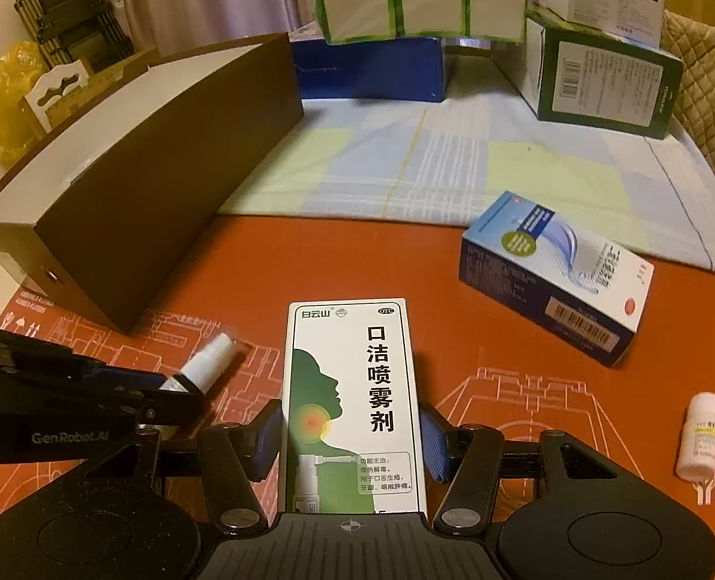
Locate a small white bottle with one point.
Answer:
(701,437)

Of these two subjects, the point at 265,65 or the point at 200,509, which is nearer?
the point at 200,509

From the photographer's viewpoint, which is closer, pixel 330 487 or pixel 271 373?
pixel 330 487

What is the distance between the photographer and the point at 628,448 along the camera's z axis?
157mm

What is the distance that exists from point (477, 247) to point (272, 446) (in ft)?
0.540

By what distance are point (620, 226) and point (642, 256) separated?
3.4 cm

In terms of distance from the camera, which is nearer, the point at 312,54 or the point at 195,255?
the point at 195,255

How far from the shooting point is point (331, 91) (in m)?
0.461

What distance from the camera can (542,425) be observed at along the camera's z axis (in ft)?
0.581

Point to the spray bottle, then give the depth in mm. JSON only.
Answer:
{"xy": [208, 364], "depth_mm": 207}

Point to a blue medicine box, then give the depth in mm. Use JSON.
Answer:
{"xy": [553, 273], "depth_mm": 195}

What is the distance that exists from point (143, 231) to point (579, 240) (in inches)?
12.00

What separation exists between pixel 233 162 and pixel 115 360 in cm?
21.3

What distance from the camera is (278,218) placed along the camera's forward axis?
31.7 centimetres

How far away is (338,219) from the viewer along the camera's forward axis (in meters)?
0.305

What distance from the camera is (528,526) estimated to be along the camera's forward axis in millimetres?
50

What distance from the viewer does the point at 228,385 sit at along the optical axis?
0.216m

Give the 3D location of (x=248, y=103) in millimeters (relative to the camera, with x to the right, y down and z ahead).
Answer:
(-106, -188, 334)

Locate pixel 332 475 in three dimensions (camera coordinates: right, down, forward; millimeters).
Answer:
(-8, 62, 115)

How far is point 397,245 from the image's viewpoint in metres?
0.277
